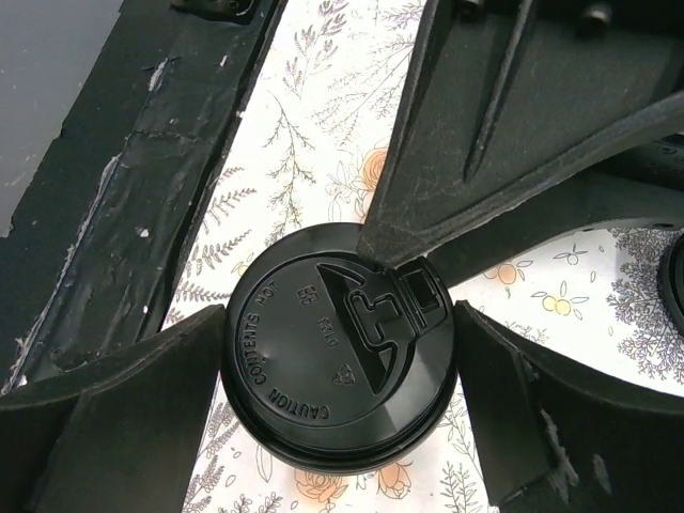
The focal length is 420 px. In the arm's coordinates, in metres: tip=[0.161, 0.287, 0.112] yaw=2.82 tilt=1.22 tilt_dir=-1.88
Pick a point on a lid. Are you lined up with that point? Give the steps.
Lid: pixel (338, 373)
Spot straight below the gripper: (338, 315)
Offset right in the image ≈ 0.001 m
Offset up in the image ≈ -0.021 m
Image right, in the arm's axes = (cos(yaw), sin(yaw)) = (cos(2.82), sin(2.82)) = (-0.949, 0.316)
Image up, in the arm's axes = (-sin(yaw), cos(yaw)) = (-0.316, -0.949)
Move = offset right × image right + offset up × image up = 0.001 × (-0.949, 0.316) + (-0.021) × (-0.316, -0.949) = (0.006, 0.020) m
Goal = tip + move = (0.161, 0.287) + (0.006, 0.020) = (0.167, 0.307) m
Distance to move = √(0.006² + 0.020²) = 0.021 m
Lined up (within 0.02 m)? 0.021 ≥ 0.02, so no
